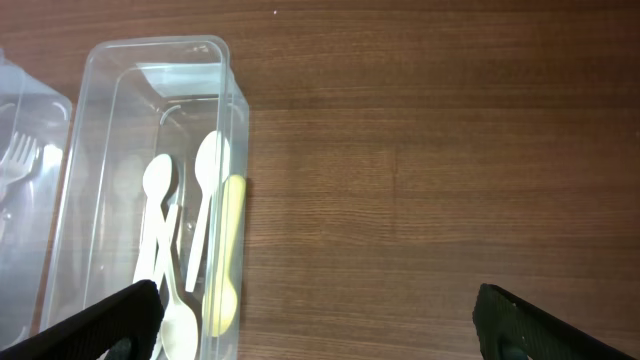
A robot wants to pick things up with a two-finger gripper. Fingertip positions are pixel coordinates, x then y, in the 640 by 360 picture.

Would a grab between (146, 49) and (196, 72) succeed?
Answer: No

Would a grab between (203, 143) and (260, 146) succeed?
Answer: Yes

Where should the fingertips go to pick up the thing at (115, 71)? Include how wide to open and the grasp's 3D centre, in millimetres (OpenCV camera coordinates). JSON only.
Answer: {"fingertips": [[212, 125], [253, 118]], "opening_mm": 39, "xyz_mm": [-78, -53, 301]}

